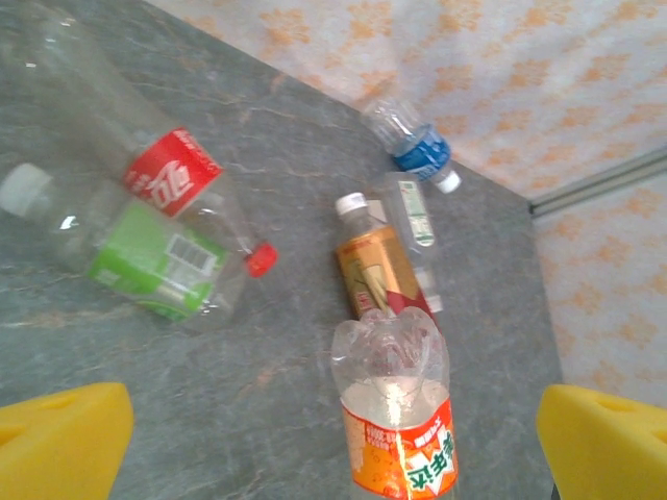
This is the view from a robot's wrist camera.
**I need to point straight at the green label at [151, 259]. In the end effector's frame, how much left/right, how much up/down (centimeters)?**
To line the gripper up with the green label at [151, 259] in its own frame, it should move 11.8 cm left and 4.9 cm down.

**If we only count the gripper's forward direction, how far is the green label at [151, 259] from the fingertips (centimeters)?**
The axial distance from the jaws to the green label at [151, 259] is 16.5 cm.

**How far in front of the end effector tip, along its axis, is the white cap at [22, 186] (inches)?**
For the fingertips to be even with the white cap at [22, 186], the arm must advance 6.5 in.

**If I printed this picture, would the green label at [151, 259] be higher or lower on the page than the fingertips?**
The green label at [151, 259] is higher in the picture.

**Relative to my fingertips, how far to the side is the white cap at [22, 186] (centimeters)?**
With respect to the gripper tips, the lateral displacement of the white cap at [22, 186] is 18.8 cm left.

